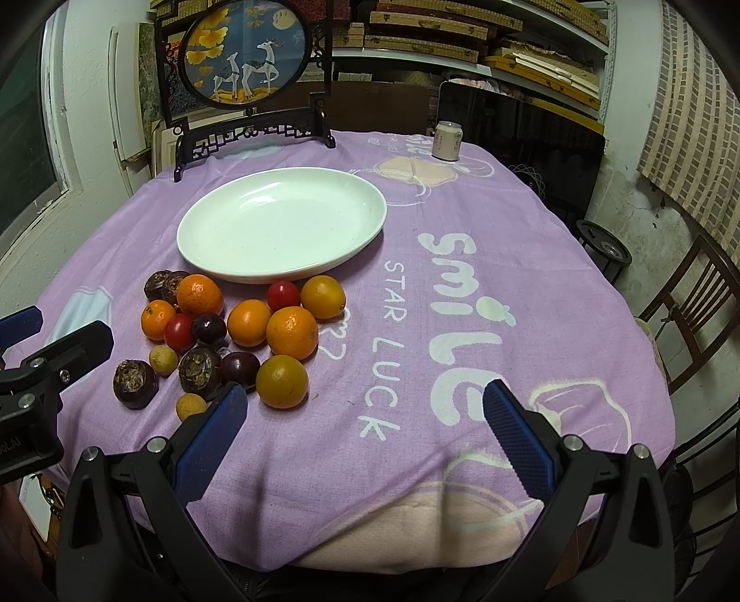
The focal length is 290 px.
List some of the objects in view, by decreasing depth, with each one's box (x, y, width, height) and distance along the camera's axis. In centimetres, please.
1. black flat-screen television: [438, 82, 167, 150]; 107.7 cm
2. beverage can: [432, 121, 30, 41]; 54.8 cm
3. white oval plate: [177, 167, 210, 117]; 33.6 cm
4. brown water chestnut: [144, 270, 27, 31]; 23.1 cm
5. brown water chestnut: [162, 270, 28, 38]; 22.8 cm
6. orange fruit: [301, 275, 45, 45]; 22.5 cm
7. red cherry tomato: [266, 281, 35, 32]; 22.5 cm
8. orange fruit: [177, 274, 46, 43]; 20.7 cm
9. orange fruit: [227, 299, 44, 48]; 20.3 cm
10. orange fruit: [141, 300, 35, 42]; 20.0 cm
11. orange fruit: [266, 306, 53, 54]; 19.5 cm
12. red cherry tomato: [164, 314, 30, 39]; 19.3 cm
13. small yellow fruit: [148, 345, 31, 32]; 17.9 cm
14. brown water chestnut: [179, 347, 43, 53]; 17.3 cm
15. orange fruit: [255, 355, 53, 54]; 16.8 cm
16. brown water chestnut: [113, 359, 45, 51]; 15.6 cm
17. small yellow fruit: [176, 393, 31, 29]; 15.4 cm

